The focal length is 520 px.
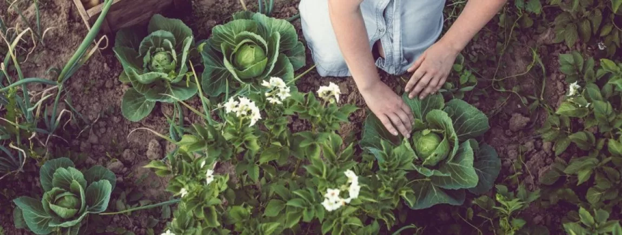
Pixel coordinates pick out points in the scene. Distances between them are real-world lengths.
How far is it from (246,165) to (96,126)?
36.8 inches

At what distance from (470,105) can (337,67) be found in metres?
0.57

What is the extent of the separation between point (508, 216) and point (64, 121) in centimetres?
177

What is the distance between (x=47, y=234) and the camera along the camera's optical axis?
6.40 feet

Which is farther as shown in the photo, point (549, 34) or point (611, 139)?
point (549, 34)

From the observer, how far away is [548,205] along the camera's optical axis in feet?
6.63

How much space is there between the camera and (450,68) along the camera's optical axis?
2.07m

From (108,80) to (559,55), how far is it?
196cm

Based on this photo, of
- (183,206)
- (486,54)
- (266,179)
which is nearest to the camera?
(183,206)

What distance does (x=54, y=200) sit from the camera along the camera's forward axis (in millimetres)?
1922

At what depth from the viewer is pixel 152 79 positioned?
2074 millimetres

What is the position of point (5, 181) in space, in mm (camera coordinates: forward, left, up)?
(2010, 1185, -249)

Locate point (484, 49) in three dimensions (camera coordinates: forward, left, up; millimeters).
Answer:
(2371, -795, 312)

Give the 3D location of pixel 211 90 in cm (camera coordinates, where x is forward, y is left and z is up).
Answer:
(215, 41, 11)

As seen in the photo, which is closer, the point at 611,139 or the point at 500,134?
the point at 611,139

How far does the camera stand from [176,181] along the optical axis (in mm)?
1404

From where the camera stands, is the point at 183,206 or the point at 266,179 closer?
the point at 183,206

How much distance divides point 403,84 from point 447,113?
367mm

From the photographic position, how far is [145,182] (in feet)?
6.95

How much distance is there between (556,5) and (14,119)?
7.68 feet

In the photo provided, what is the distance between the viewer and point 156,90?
2.12 metres

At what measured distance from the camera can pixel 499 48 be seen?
7.68 ft

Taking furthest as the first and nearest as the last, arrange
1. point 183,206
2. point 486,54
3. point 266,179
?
point 486,54
point 266,179
point 183,206
